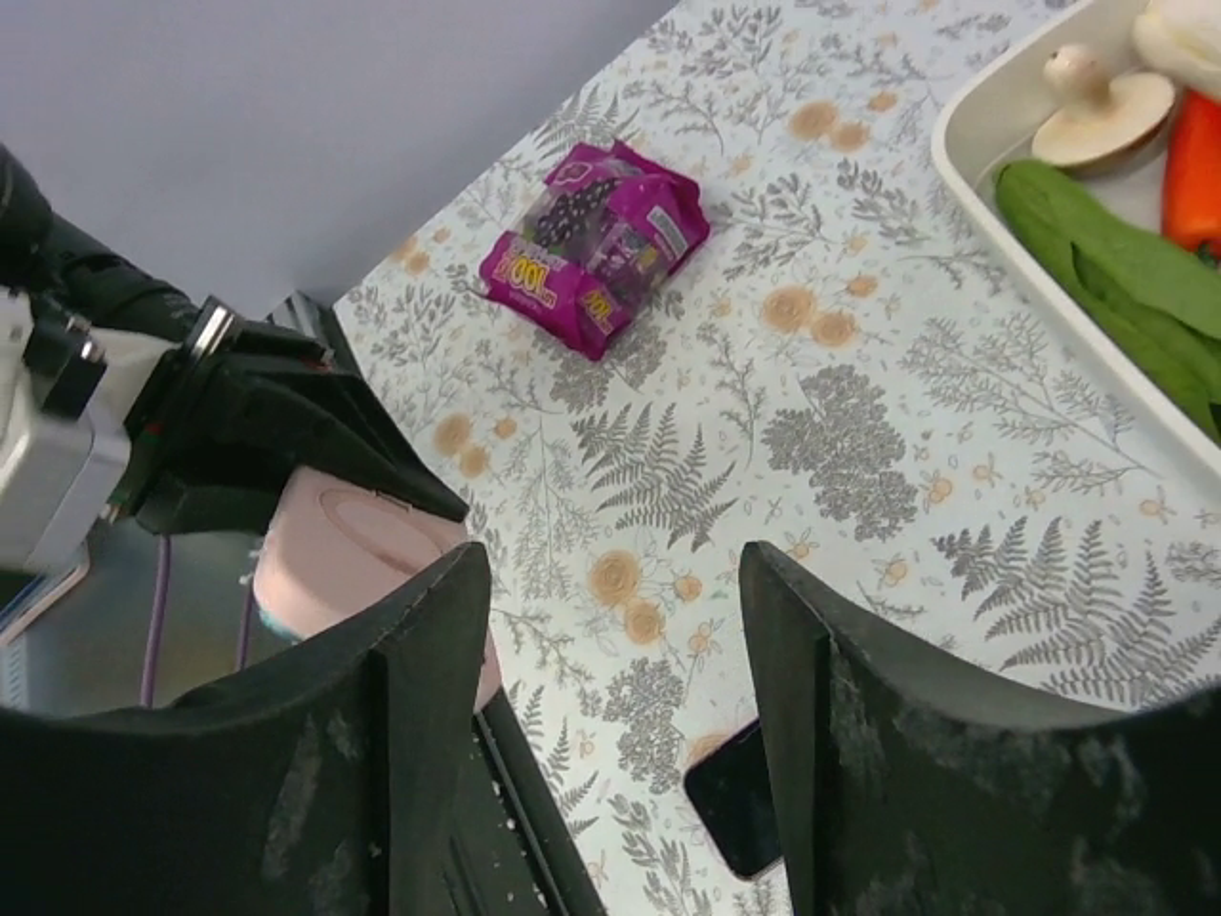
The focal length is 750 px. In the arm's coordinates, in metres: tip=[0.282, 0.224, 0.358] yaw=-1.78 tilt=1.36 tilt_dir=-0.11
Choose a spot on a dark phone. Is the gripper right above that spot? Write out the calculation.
Dark phone: pixel (727, 787)
Going straight down, the gripper lands at: (858, 743)
Error right in the picture ≈ -0.077 m
Error up in the picture ≈ -0.022 m
Picture right, in the arm's axes = (cos(yaw), sin(yaw)) = (cos(-1.78), sin(-1.78)) = (-0.208, -0.978)
Picture up, in the arm's axes = (-sin(yaw), cos(yaw)) = (0.978, -0.208)
Move = error right × picture right + error up × picture up = -0.077 × (-0.208, -0.978) + (-0.022) × (0.978, -0.208) = (-0.005, 0.080) m
New position = tip + move = (0.282, 0.224) + (-0.005, 0.080) = (0.277, 0.304) m
Distance to move = √((-0.005)² + 0.080²) = 0.080 m
Lined up (within 0.02 m)? 0.080 ≥ 0.02, so no
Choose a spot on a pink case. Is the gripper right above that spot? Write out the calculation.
Pink case: pixel (340, 544)
Going straight down, the gripper lands at: (858, 743)
Error right in the picture ≈ -0.108 m
Error up in the picture ≈ 0.033 m
Picture right, in the arm's axes = (cos(yaw), sin(yaw)) = (cos(-1.78), sin(-1.78)) = (-0.208, -0.978)
Picture up, in the arm's axes = (-sin(yaw), cos(yaw)) = (0.978, -0.208)
Move = error right × picture right + error up × picture up = -0.108 × (-0.208, -0.978) + 0.033 × (0.978, -0.208) = (0.055, 0.099) m
New position = tip + move = (0.282, 0.224) + (0.055, 0.099) = (0.337, 0.323) m
Distance to move = √(0.055² + 0.099²) = 0.113 m
Lined up (within 0.02 m)? 0.113 ≥ 0.02, so no
